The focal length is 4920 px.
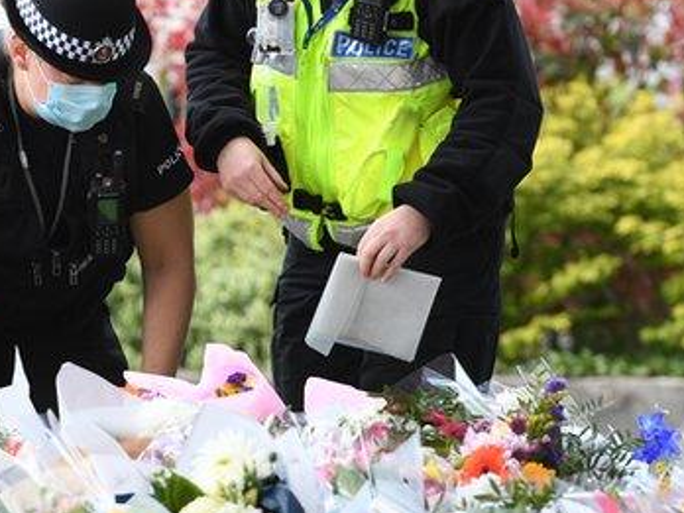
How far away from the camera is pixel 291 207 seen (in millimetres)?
9748

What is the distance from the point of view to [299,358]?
9901 millimetres

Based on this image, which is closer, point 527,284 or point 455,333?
point 455,333

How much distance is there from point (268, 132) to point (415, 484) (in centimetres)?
209

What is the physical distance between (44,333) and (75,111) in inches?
45.6

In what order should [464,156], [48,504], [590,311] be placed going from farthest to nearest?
[590,311], [464,156], [48,504]

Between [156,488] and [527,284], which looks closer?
[156,488]

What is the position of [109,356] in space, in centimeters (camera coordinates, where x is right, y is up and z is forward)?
(-49, -21, 1028)

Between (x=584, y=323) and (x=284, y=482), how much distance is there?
9.94 meters

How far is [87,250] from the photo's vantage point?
387 inches

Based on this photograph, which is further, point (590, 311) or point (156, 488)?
point (590, 311)

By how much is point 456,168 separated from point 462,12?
321 mm

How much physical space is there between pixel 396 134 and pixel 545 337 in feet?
26.0

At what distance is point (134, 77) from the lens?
31.6ft

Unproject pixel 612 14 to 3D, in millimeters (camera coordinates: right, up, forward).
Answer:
(1048, 938, 19178)

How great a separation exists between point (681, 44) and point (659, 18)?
161 mm

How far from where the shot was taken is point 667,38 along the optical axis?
19.5m

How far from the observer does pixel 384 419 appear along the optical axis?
8.44 meters

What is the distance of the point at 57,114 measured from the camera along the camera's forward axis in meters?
9.10

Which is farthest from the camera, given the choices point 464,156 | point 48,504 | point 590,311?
point 590,311

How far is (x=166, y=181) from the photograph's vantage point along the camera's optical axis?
9832 mm

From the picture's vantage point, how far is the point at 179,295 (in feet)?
33.0

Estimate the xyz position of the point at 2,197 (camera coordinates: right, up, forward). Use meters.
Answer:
(-0.65, 0.11, 9.48)
